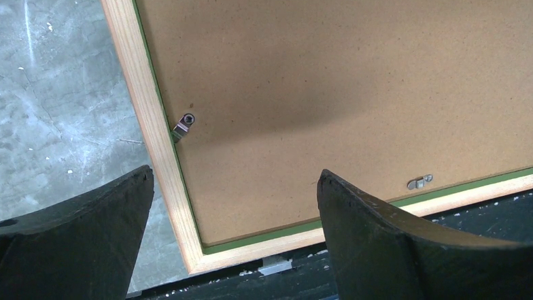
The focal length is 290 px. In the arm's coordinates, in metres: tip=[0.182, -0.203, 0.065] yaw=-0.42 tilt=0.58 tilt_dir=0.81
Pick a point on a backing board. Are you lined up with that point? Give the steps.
Backing board: at (357, 75)
Spot straight below the gripper: (222, 139)
Gap right in the picture ~ 0.091 m
Gap up in the picture ~ 0.042 m
Picture right, in the arm's axes = (cos(yaw), sin(yaw)) = (cos(-0.42), sin(-0.42)) = (0.913, -0.408)
Picture up, in the arm's axes = (-sin(yaw), cos(yaw)) = (0.408, 0.913)
Move = gap right * picture right + gap up * picture up = 0.091 * (0.913, -0.408) + 0.042 * (0.408, 0.913) = (0.100, 0.001) m
Goal = tip + move = (0.182, -0.203) + (0.100, 0.001) = (0.282, -0.202) m
Distance to move = sqrt(0.100**2 + 0.001**2) = 0.100 m
Lined up (within 0.02 m)? 0.100 >= 0.02, so no
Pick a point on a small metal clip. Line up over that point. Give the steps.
Small metal clip: at (419, 182)
Spot straight below the gripper: (222, 139)
Gap right in the picture ~ 0.163 m
Gap up in the picture ~ -0.048 m
Picture right, in the arm's axes = (cos(yaw), sin(yaw)) = (cos(-0.42), sin(-0.42)) = (0.913, -0.408)
Picture up, in the arm's axes = (-sin(yaw), cos(yaw)) = (0.408, 0.913)
Move = gap right * picture right + gap up * picture up = 0.163 * (0.913, -0.408) + (-0.048) * (0.408, 0.913) = (0.129, -0.110) m
Goal = tip + move = (0.182, -0.203) + (0.129, -0.110) = (0.311, -0.313) m
Distance to move = sqrt(0.129**2 + (-0.110)**2) = 0.170 m
Lined up before moving (within 0.02 m)? 0.170 >= 0.02, so no
